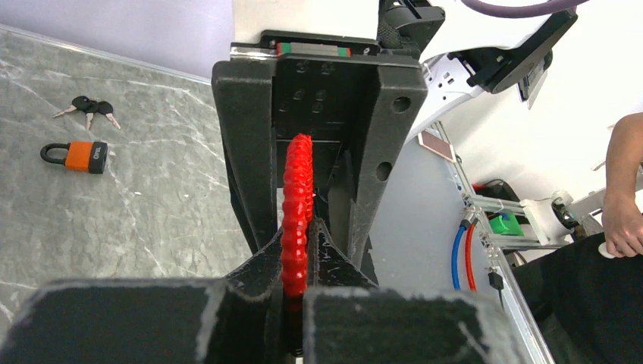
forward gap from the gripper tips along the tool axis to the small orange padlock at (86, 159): 220 mm
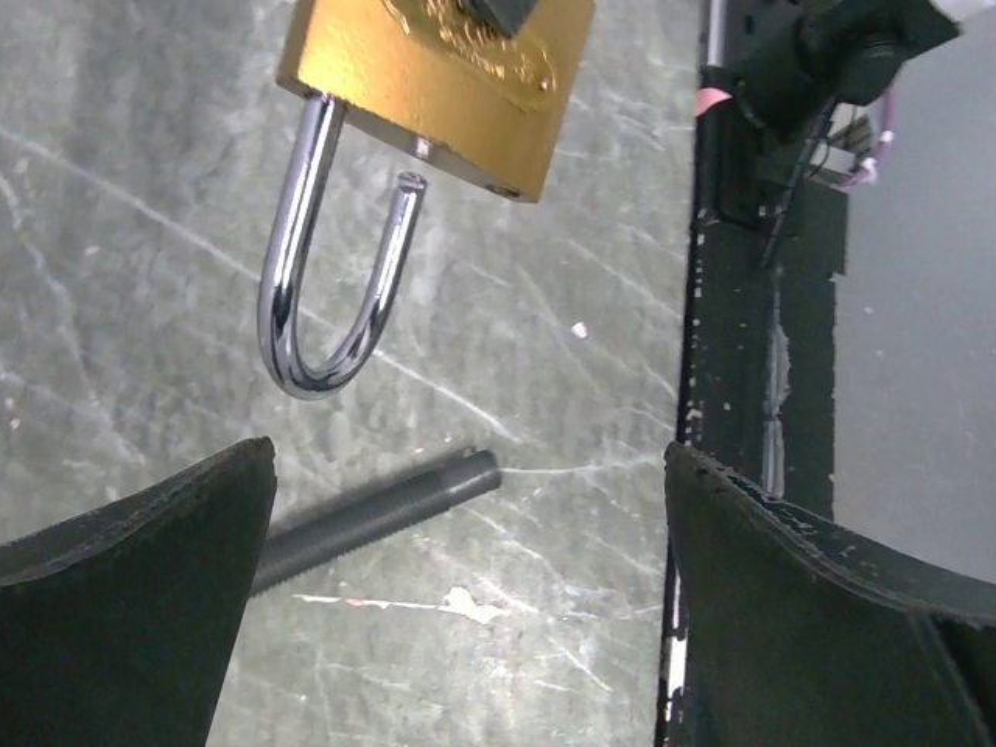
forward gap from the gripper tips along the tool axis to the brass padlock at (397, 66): 46 mm
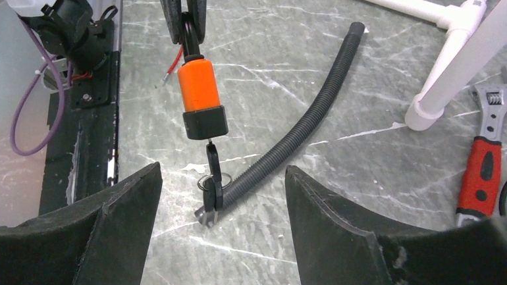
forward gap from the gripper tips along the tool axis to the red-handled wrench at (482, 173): 108 mm
